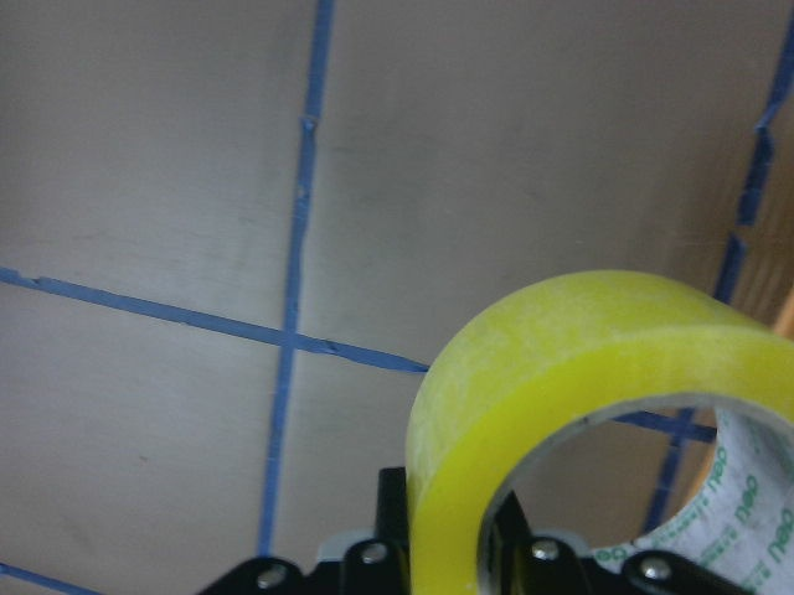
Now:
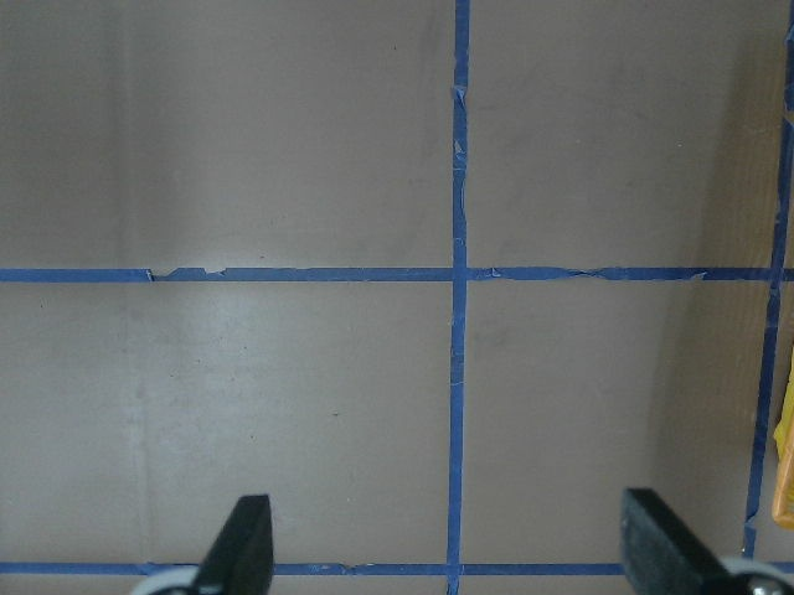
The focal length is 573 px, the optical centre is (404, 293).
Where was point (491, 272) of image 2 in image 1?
[325, 345]
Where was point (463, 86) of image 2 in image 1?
[314, 116]
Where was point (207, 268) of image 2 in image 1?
[22, 272]
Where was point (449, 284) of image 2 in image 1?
[276, 348]
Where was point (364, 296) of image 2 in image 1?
[180, 340]
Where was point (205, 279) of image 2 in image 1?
[17, 283]
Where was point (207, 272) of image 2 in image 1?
[21, 276]
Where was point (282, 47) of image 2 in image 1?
[111, 36]
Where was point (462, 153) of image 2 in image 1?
[305, 198]
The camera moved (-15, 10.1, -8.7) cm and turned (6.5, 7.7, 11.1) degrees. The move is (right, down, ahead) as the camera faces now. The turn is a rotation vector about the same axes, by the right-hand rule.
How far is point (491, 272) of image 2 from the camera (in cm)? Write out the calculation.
In image 1: (325, 345)
Lens distortion: small
Corrected for the turn = (325, 345) rotated by (-6.5, -7.7, -11.1) degrees = (261, 436)
Shift in x = 261 − 491 = -230 px
Pixels from centre = 261 − 404 = -143 px
Depth = (focal length × move right − pixels from centre × move ahead) / shift = (573 × (-15) − (-143) × (-8.7)) / (-230) = (-8595 − 1244.1) / (-230) = -9839.1 / (-230) = 42.8 cm
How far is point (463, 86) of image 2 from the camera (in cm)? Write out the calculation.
In image 1: (314, 116)
Lens distortion: small
Corrected for the turn = (314, 116) rotated by (-6.5, -7.7, -11.1) degrees = (210, 208)
Shift in x = 210 − 463 = -253 px
Pixels from centre = 210 − 404 = -194 px
Depth = (focal length × move right − pixels from centre × move ahead) / shift = (573 × (-15) − (-194) × (-8.7)) / (-253) = (-8595 − 1687.8) / (-253) = -10282.8 / (-253) = 40.6 cm
